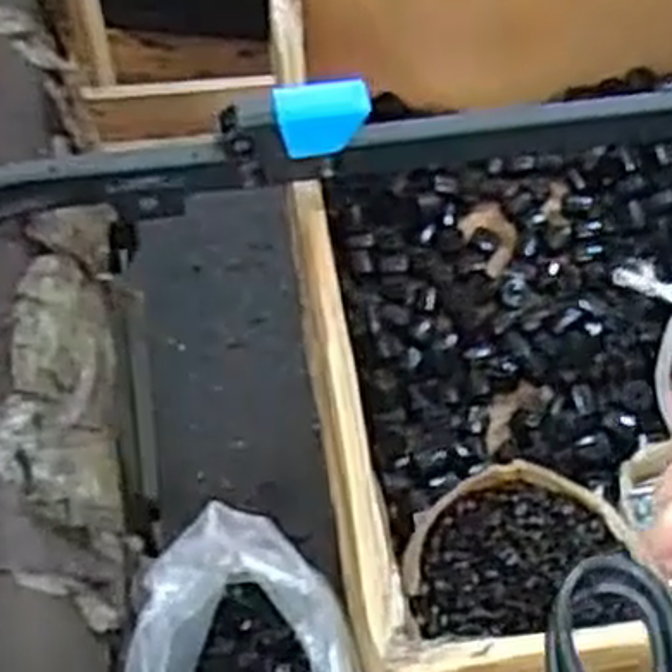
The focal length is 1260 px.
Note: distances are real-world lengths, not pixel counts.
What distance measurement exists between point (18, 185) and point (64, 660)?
0.884 ft

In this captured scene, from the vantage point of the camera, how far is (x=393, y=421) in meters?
0.871

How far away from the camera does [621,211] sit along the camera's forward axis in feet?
3.208

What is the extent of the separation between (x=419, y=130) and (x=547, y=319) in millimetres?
184

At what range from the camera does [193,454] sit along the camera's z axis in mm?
908

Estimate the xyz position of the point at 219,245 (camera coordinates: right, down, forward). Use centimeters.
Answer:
(-9.2, -7.2, 102.9)

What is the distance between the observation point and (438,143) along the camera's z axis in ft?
3.262

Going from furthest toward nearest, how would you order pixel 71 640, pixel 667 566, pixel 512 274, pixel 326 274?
pixel 512 274 → pixel 326 274 → pixel 71 640 → pixel 667 566

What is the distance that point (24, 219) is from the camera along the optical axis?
768 mm

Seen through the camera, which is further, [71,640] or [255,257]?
[255,257]

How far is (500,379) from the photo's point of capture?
90.8cm

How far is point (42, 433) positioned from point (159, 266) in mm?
330

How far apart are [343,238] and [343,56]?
138 mm

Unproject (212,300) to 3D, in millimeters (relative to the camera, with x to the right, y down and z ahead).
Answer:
(-94, -27, 990)

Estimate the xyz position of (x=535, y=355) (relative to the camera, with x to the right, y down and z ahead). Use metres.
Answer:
(0.146, 0.015, 0.917)

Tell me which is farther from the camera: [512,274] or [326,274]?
[512,274]

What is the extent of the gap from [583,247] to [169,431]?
34.4cm

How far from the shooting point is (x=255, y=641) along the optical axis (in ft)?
2.434

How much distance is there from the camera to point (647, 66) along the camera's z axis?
3.312 ft

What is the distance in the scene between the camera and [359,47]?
0.970 meters

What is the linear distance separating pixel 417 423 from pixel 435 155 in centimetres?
23.3

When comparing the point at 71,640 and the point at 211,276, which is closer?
the point at 71,640

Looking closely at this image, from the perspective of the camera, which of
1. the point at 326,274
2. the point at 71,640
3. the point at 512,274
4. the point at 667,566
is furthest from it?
the point at 512,274
